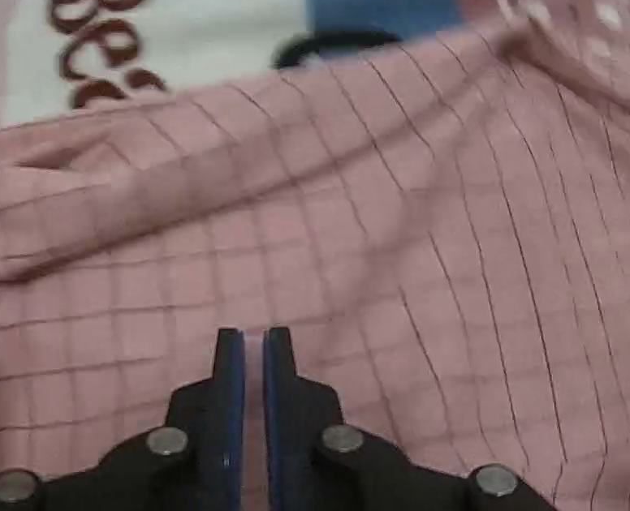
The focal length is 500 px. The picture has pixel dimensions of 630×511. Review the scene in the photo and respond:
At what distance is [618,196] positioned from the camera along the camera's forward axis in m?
0.189

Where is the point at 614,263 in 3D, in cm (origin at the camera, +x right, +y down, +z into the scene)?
(12.4, 0.6, 17.8)

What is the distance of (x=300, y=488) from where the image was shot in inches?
2.83

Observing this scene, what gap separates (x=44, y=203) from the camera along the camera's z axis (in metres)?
0.142

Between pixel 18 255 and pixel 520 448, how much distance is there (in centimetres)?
17.8

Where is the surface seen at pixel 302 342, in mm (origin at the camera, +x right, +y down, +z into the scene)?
(-4, 27, 151)

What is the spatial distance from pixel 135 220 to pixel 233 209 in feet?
0.108

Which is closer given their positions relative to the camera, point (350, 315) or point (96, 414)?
point (96, 414)

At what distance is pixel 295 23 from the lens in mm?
203

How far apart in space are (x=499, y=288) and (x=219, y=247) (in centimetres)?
9.8

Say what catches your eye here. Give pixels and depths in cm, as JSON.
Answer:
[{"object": "pink checked pants", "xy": [417, 237], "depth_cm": 17.2}]

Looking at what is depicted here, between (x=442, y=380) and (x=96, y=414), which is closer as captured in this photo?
(x=96, y=414)

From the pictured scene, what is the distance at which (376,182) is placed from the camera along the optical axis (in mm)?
174

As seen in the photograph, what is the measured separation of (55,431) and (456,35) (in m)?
0.215

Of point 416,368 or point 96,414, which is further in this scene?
point 416,368

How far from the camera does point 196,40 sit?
7.76 inches

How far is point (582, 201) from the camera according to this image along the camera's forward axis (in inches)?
7.29

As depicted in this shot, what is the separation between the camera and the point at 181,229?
16.1 cm
